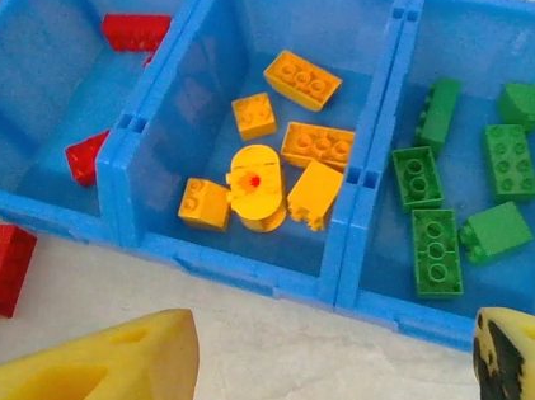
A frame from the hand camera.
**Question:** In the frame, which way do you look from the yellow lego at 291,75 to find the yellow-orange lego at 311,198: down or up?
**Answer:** Down.

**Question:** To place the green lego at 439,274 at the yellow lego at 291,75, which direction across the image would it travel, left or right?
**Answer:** Left.

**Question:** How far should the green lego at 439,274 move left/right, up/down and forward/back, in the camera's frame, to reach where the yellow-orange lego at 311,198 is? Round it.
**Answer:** 0.09 metres to the left, 0.06 metres up, 0.01 metres forward.

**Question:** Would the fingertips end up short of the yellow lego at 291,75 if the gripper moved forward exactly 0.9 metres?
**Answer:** Nope.

